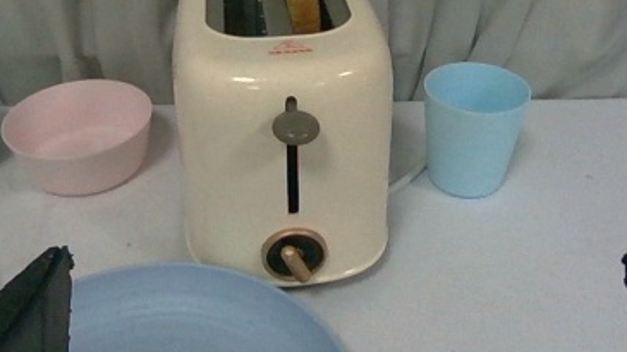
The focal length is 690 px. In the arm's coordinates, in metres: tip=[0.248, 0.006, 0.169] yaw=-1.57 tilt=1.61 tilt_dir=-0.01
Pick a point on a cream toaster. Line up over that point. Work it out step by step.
Cream toaster: at (284, 122)
Going straight down, the gripper lands: below the image
Gap right in the image ~ -0.002 m
Gap up in the image ~ 0.232 m
Image right, in the arm's axes = (cos(yaw), sin(yaw)) = (cos(-1.57), sin(-1.57)) = (0.001, -1.000)
Image up, in the arm's axes = (-sin(yaw), cos(yaw)) = (1.000, 0.001)
Move = gap right * image right + gap up * image up = -0.002 * (0.001, -1.000) + 0.232 * (1.000, 0.001) = (0.232, 0.002) m
New position = tip + move = (0.248, 0.006) + (0.232, 0.002) = (0.480, 0.008) m
Length of the move = sqrt(0.232**2 + 0.002**2) = 0.232 m
Lined up to begin with (within 0.02 m)? 0.232 >= 0.02, so no
